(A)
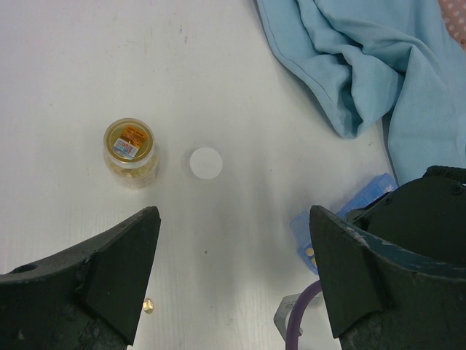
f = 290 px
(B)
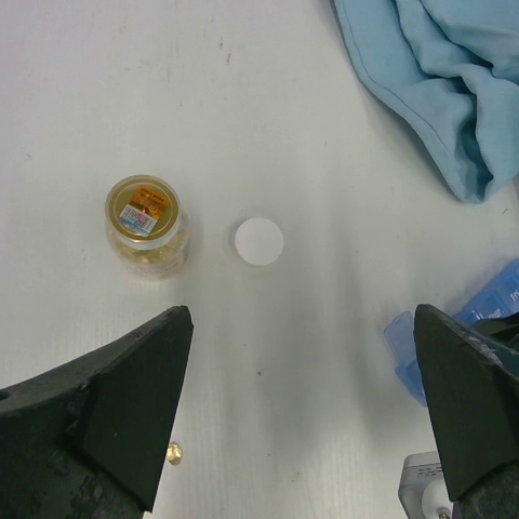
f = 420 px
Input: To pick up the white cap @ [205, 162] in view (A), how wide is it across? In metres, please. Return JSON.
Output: {"answer_m": 0.039}
